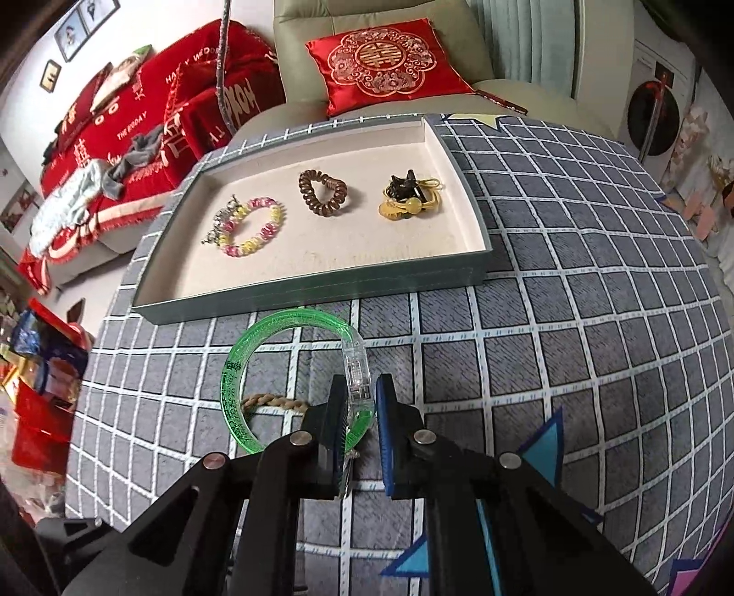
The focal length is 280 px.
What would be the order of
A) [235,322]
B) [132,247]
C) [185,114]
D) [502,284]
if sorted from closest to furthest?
[502,284], [235,322], [185,114], [132,247]

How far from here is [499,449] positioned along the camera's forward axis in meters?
0.130

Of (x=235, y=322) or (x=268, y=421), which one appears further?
(x=235, y=322)

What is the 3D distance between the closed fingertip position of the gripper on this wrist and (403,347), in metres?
0.051

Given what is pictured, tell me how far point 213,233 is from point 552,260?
0.307m

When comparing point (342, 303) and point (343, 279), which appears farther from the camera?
point (342, 303)

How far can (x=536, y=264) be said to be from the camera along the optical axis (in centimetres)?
18.0

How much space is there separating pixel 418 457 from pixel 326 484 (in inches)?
1.04

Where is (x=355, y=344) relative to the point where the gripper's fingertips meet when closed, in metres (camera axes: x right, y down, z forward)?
(-0.003, -0.022, 0.002)

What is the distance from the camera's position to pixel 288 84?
75.2 cm

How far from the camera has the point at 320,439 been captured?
0.257 feet

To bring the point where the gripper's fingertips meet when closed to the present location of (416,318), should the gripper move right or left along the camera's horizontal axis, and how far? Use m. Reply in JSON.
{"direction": "right", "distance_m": 0.035}

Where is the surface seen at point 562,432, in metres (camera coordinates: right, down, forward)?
(0.120, 0.070, 0.124)

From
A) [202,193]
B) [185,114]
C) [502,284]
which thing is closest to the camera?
[502,284]

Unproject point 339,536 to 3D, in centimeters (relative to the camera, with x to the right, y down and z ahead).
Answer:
(-1.1, 12.5, 12.1)

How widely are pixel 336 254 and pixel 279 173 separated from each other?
0.167 m

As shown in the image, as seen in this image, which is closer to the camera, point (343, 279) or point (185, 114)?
point (343, 279)

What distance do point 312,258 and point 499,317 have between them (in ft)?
0.471

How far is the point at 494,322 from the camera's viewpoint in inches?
6.55

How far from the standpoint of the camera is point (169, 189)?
77.5 cm

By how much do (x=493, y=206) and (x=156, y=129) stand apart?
1.404 m

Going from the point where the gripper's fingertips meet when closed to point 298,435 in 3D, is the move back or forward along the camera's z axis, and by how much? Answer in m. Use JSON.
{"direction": "back", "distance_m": 0.052}

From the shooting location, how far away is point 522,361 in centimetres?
15.1

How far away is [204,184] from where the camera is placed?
0.304 m

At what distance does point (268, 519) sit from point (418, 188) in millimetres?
233

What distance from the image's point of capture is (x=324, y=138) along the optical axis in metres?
0.277

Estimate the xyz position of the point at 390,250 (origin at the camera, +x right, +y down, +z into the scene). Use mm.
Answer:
(23, -47, 206)
